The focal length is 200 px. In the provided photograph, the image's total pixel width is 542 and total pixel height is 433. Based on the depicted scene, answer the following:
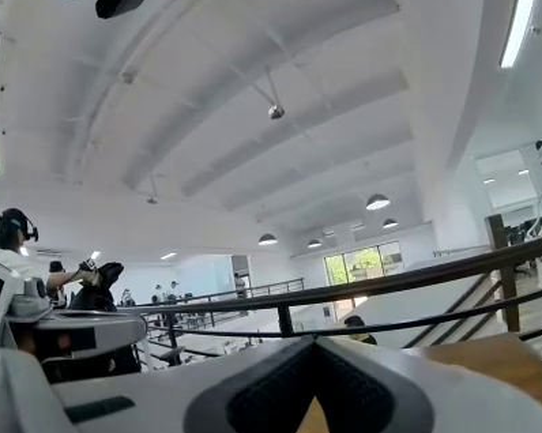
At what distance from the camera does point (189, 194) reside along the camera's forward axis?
5.937 metres

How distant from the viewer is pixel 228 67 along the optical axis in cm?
274.7

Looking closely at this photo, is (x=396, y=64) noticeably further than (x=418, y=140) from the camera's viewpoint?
No

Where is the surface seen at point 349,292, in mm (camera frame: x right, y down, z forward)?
(372, 366, 898)

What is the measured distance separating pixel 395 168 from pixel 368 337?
5.147 m

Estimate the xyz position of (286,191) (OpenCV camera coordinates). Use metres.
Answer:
(0.454, -0.756, 6.133)

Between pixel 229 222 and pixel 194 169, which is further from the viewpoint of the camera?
pixel 229 222

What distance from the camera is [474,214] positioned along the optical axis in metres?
2.295

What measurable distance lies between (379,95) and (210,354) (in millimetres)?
4452

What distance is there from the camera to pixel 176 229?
5958 millimetres

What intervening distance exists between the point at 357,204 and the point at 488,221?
4.657m

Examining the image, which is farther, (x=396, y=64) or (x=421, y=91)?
(x=396, y=64)

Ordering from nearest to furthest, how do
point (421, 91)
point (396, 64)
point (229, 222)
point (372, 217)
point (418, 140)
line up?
1. point (421, 91)
2. point (396, 64)
3. point (418, 140)
4. point (372, 217)
5. point (229, 222)

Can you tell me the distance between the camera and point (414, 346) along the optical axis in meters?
1.728

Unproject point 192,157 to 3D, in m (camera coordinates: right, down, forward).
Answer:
(-1.785, -1.342, 4.642)

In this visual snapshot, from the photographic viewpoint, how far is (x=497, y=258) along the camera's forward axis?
0.521 metres

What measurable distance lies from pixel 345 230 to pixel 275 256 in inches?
93.53

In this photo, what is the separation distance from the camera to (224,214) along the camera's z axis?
6.760m

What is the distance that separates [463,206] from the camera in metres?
2.616

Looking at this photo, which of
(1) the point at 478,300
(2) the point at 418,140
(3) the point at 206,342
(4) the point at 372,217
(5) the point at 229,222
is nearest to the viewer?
(1) the point at 478,300

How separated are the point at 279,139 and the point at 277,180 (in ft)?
5.646

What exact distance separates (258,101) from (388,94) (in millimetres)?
2301

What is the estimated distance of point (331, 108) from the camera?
3579 mm
